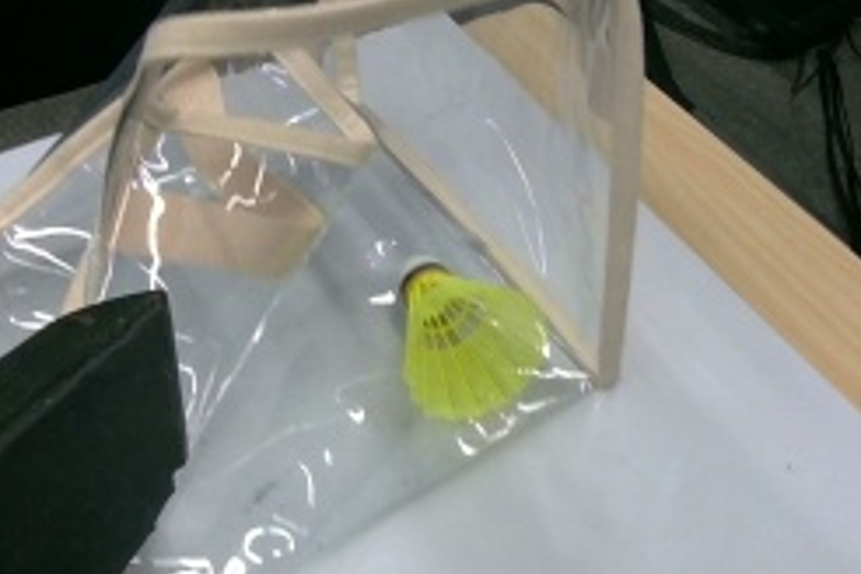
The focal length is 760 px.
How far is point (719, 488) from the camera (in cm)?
32.7
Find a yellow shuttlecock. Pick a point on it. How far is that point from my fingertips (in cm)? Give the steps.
Where the fingertips would meet: pixel (544, 330), depth: about 11.2 cm
Yellow shuttlecock: pixel (463, 341), depth: about 33.9 cm
Ahead = object depth - fingertip depth = 33.9 - 11.2 = 22.7 cm
Right of the fingertips: about -1.8 cm
Down from the fingertips: about 2.2 cm
Distance = sqrt(ahead^2 + right^2 + down^2) = sqrt(22.7^2 + (-1.8)^2 + 2.2^2) = 22.9 cm
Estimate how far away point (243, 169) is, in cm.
29.2
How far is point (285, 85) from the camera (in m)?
0.321
